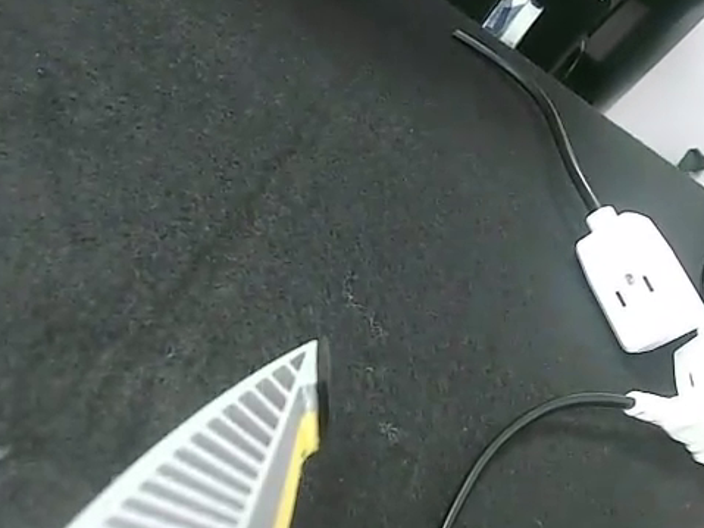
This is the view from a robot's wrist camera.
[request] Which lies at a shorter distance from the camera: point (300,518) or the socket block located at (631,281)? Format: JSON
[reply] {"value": "point (300,518)"}
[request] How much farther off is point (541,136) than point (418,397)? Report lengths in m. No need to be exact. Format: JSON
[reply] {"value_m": 0.11}
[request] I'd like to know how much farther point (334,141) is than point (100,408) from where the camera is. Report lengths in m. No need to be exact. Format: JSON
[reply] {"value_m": 0.08}
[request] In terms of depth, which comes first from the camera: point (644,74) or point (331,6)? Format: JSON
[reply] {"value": "point (331,6)"}
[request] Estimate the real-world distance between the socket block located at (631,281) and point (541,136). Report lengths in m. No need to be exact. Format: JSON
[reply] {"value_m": 0.09}
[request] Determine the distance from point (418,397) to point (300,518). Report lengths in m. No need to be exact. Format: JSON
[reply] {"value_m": 0.05}
